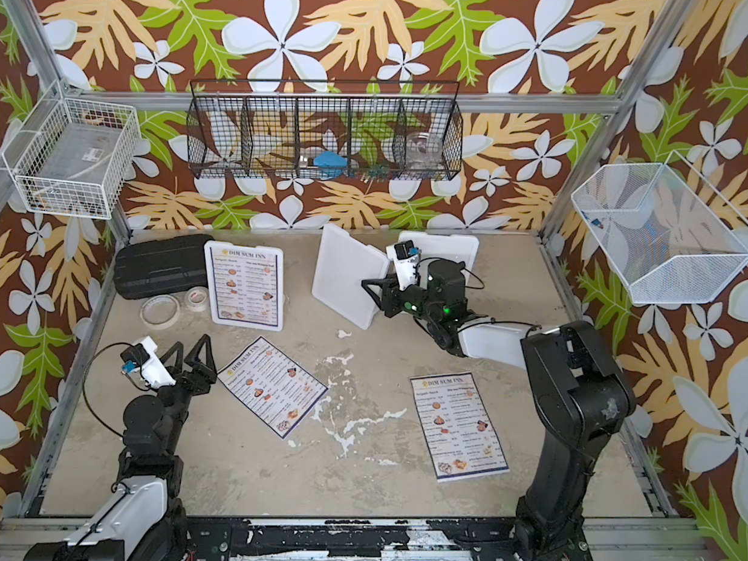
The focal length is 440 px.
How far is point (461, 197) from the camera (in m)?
1.192
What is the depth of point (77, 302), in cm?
104.7
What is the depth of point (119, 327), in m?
1.049
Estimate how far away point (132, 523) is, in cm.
52.6
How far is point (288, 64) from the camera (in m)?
0.905
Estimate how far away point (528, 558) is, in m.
0.686
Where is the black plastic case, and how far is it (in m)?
(144, 268), 1.068 m
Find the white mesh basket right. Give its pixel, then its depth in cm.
(666, 235), 84.1 cm
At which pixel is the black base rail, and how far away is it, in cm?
(205, 544), 75.5 cm
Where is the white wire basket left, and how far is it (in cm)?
(72, 156), 86.3 cm
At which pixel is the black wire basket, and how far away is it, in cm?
(248, 128), 98.5 cm
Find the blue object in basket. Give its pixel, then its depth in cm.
(330, 164), 95.8 cm
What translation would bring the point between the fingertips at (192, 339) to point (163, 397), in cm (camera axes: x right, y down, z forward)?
-2.2, 8.2, -9.6
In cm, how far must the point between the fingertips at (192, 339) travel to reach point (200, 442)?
22.6
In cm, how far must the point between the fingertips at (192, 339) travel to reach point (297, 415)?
26.8
